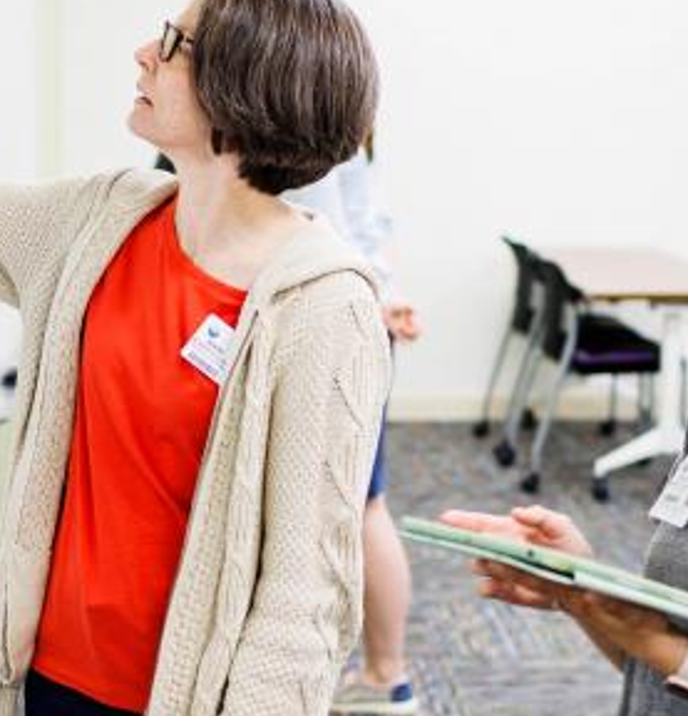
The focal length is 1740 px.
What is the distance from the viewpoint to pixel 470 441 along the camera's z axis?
6876 millimetres

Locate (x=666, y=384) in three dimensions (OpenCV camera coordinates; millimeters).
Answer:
(1151, 94, 6203)

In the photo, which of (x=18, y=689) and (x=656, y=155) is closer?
(x=18, y=689)

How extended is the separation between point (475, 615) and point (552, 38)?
10.1 feet

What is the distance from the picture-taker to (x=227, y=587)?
4.92ft

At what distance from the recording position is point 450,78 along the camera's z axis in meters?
7.03

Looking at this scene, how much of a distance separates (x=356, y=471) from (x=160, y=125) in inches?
14.2

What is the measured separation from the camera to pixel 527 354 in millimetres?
6568

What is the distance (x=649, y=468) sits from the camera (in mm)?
6564

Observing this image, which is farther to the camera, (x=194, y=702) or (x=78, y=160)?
(x=78, y=160)

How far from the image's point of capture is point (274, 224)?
5.32 feet

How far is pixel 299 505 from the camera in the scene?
1511mm

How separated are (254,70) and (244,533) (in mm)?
404

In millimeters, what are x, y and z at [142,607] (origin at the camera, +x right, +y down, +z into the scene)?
(-183, 227, 1578)

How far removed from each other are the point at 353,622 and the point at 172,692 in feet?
0.63

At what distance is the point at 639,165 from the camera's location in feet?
23.4

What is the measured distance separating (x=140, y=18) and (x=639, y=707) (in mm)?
5676

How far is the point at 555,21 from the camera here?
7026mm

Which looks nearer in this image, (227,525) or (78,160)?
(227,525)

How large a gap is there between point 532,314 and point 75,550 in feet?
16.8

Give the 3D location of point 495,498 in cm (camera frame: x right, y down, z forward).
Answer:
(52, 48, 596)
